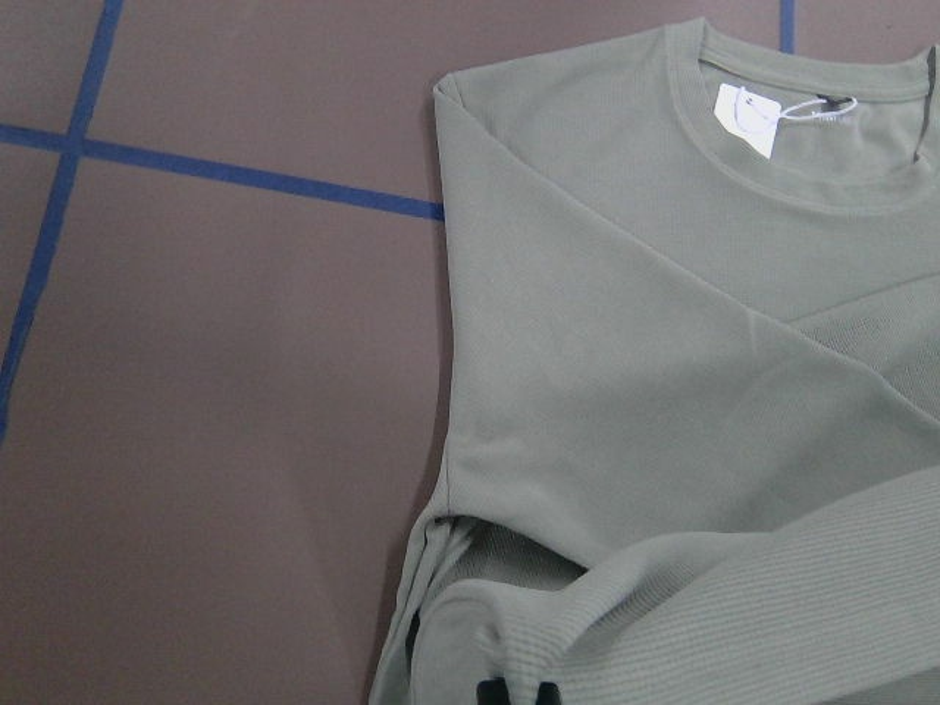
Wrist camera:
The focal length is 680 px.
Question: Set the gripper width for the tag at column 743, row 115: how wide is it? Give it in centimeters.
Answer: Somewhere near 4.0 cm.

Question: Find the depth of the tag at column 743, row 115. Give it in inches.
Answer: The depth is 16.4 in.

